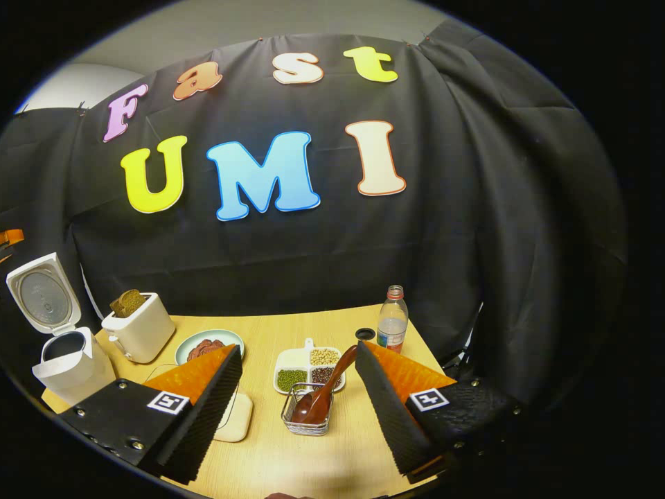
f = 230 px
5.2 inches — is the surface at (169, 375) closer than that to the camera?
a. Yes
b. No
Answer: a.
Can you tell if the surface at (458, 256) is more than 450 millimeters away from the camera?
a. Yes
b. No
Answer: a.
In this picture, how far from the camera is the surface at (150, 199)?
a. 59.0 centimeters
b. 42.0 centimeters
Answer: a.
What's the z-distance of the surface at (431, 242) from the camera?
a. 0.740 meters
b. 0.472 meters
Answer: a.
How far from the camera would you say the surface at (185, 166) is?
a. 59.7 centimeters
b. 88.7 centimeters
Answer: a.
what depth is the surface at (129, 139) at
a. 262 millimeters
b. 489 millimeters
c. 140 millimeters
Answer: b.
